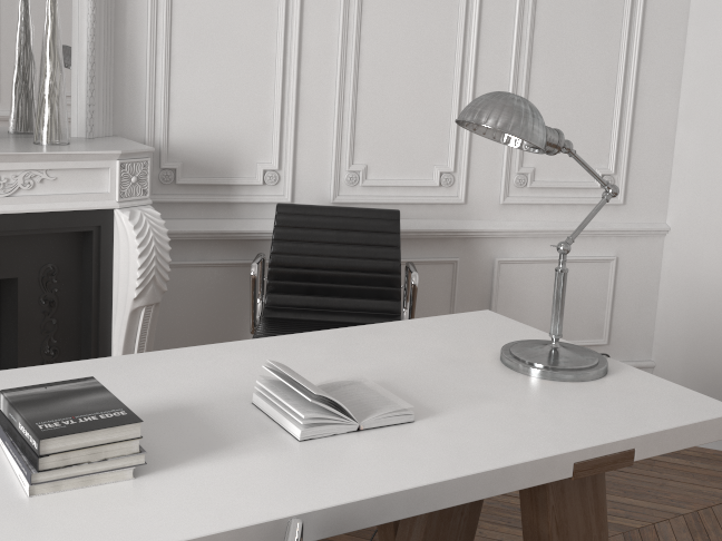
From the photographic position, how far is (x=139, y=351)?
3.46 m

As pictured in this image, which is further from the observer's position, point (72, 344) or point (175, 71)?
point (175, 71)

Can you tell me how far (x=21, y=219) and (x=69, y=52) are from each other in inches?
28.0

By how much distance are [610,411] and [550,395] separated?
0.46ft

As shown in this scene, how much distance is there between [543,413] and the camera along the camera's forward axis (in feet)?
7.38

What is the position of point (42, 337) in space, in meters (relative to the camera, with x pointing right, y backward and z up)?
(-1.11, -3.42, -0.24)

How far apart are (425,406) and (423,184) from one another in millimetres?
1999

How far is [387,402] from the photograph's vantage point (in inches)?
84.8

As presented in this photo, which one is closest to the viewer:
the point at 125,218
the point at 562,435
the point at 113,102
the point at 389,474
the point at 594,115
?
the point at 389,474

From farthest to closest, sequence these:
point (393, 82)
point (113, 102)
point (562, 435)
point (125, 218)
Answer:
1. point (393, 82)
2. point (113, 102)
3. point (125, 218)
4. point (562, 435)

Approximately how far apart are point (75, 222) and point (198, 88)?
0.81 metres

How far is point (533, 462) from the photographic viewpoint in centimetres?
200

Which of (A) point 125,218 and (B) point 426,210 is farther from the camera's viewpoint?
(B) point 426,210

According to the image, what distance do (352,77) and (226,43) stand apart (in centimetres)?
52

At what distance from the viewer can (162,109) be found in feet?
12.2

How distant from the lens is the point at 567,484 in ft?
7.20

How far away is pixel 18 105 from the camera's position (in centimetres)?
343

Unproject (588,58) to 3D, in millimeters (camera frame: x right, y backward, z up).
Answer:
(974, -4225, 910)

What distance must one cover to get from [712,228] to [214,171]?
7.06 ft

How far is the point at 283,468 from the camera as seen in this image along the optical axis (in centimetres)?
188

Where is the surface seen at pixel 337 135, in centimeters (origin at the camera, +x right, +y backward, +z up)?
(-10, -395, 55)

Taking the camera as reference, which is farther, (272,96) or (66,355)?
(272,96)

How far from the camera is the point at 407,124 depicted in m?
4.04
